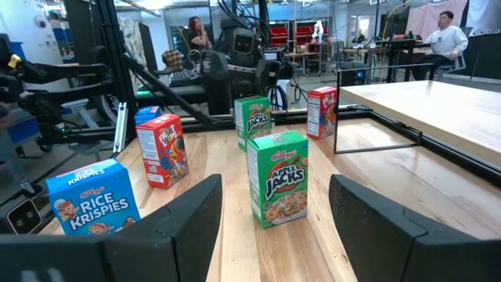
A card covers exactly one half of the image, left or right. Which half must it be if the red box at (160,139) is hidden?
left
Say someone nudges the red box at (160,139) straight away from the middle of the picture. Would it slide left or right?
left
